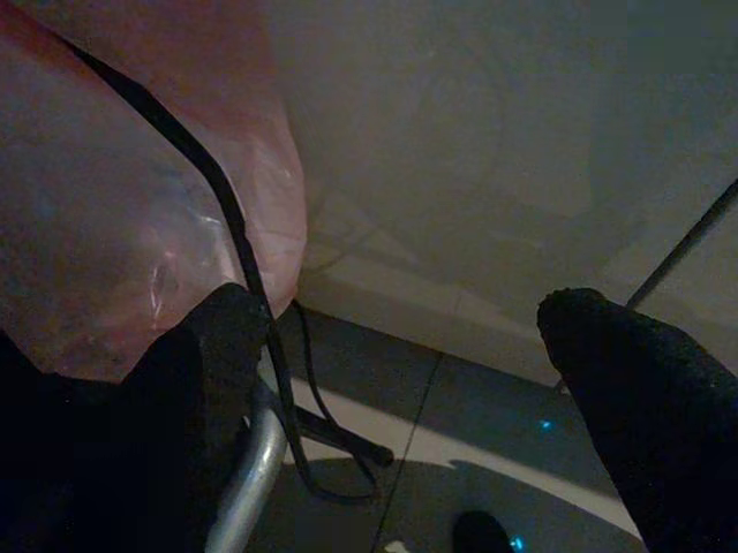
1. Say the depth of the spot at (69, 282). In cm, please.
16.1
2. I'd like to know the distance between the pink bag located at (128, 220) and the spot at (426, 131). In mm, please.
187
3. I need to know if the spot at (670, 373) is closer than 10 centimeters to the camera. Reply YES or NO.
YES
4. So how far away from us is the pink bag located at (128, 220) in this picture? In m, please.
0.168
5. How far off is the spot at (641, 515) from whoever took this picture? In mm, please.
70
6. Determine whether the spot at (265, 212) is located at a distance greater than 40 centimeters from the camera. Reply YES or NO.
NO
